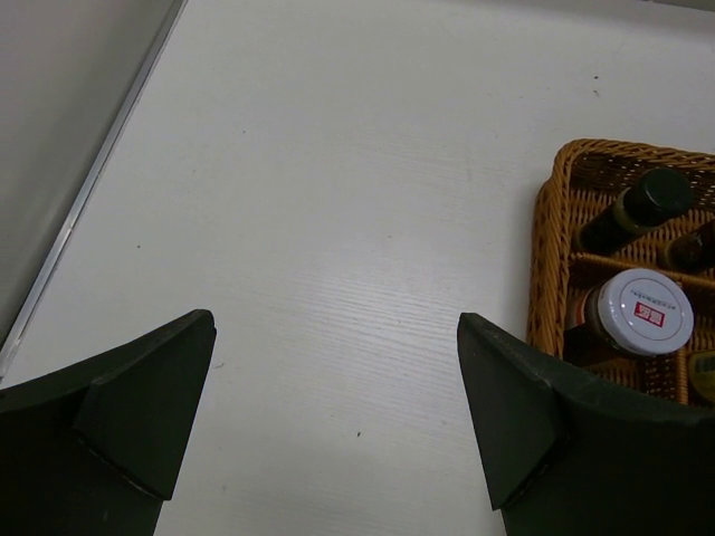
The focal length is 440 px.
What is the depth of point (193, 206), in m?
0.440
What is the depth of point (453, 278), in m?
0.415
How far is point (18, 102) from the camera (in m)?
0.400
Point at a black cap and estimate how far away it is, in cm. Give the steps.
Position in the image: (661, 195)
Edge pixels: (646, 172), (667, 220)
Size in pixels = sqrt((667 - 646)**2 + (220 - 172)**2) = 52 px
Real size ~ 3.9 cm
Depth = focal length * real size / size in pixels = 440 * 3.9 / 52 = 33.0 cm
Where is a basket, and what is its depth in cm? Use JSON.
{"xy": [594, 170], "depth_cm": 42.0}
